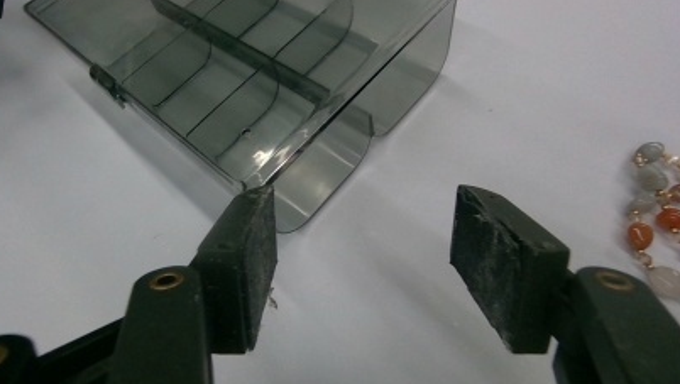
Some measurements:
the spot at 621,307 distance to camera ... 2.3 inches
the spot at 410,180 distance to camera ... 6.5 inches
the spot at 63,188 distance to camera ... 7.7 inches
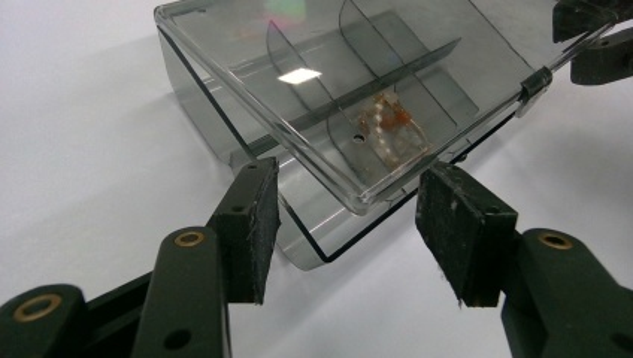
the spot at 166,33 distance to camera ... 5.4 inches
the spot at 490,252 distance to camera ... 2.7 inches
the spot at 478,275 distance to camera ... 2.8 inches
